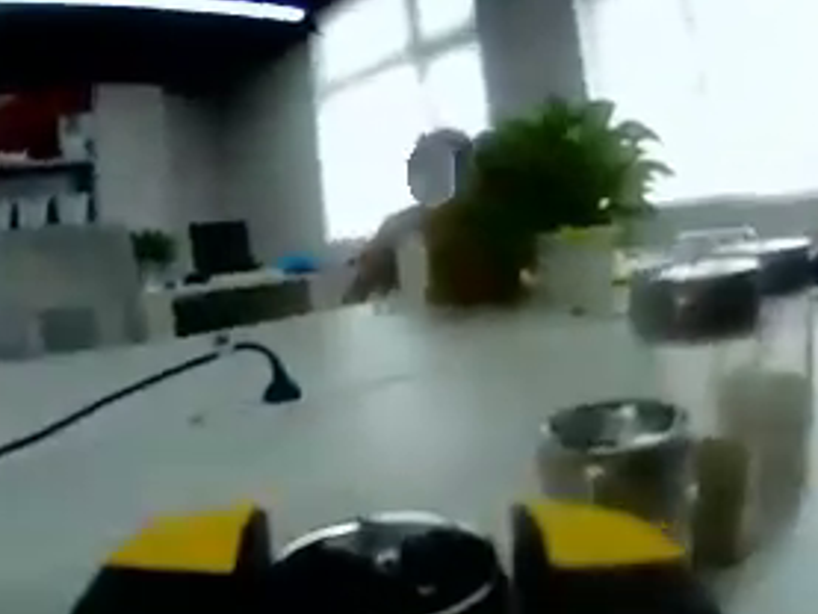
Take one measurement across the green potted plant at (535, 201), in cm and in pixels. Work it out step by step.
Real size ≈ 36.3 cm
Opposite edges: (457, 198), (649, 207)
Size in the image = √((649 − 457)² + (207 − 198)²) = 192 px
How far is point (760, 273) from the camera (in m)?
0.21
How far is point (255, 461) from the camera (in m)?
0.41
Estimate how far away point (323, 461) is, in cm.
39.7
